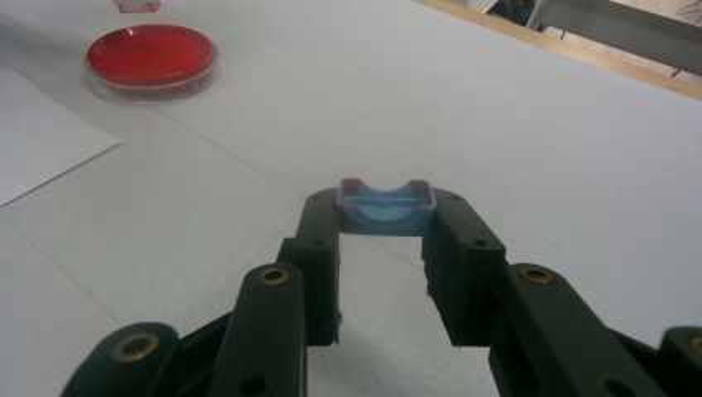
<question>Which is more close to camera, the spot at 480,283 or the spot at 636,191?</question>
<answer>spot at 480,283</answer>
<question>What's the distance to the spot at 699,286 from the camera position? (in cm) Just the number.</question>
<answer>17.2</answer>
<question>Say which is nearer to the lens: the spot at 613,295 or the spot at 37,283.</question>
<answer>spot at 37,283</answer>
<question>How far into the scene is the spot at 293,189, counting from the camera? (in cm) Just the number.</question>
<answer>18.5</answer>
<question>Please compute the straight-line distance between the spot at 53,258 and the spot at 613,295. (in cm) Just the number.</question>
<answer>24.3</answer>
